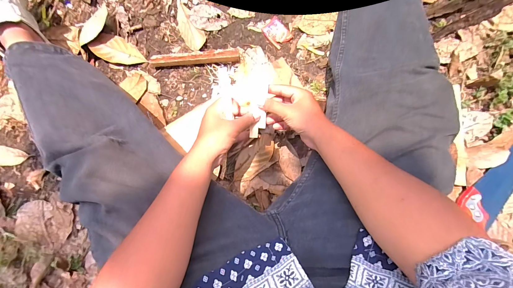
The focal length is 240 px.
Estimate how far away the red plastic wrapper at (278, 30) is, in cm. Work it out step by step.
Edge pixels: (270, 19), (289, 40)
Actual size ≈ 7.3 cm
Size in pixels = √((289 - 270)² + (40 - 19)²) = 28 px
Distance = focal length × actual size / size in pixels = 240 × 7.3 / 28 = 62.6 cm
